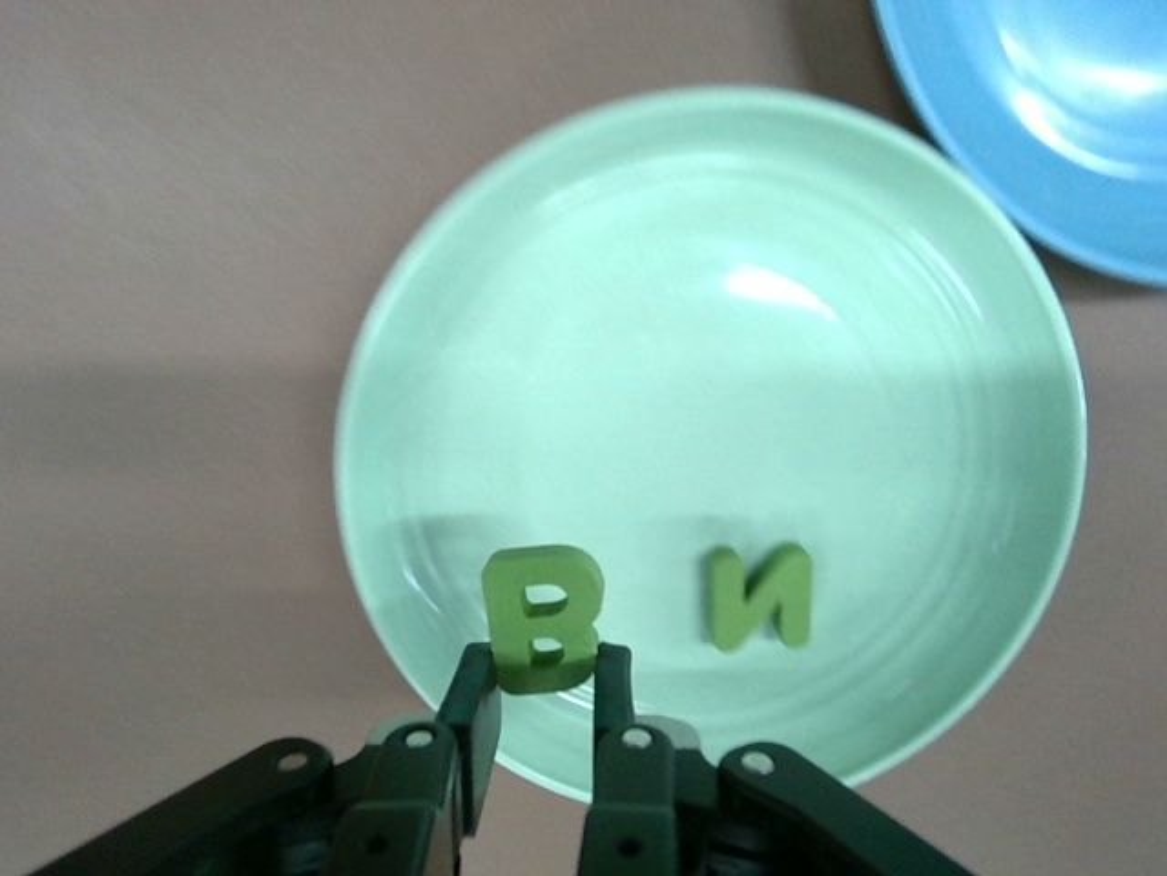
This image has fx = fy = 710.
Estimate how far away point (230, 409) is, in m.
0.206
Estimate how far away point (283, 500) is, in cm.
21.2
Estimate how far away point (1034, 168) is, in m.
0.183
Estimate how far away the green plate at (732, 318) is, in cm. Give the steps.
True size ≈ 19.2 cm
Opposite edges: (356, 346), (1080, 490)
Apparent size = √((1080 - 356)² + (490 - 346)²) = 738 px
Distance = focal length × true size / apparent size = 710 × 19.2 / 738 = 18.5 cm
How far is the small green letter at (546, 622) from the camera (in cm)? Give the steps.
True size ≈ 3.0 cm
Opposite edges: (538, 546), (554, 691)
Apparent size = √((554 - 538)² + (691 - 546)²) = 146 px
Distance = focal length × true size / apparent size = 710 × 3.0 / 146 = 14.6 cm
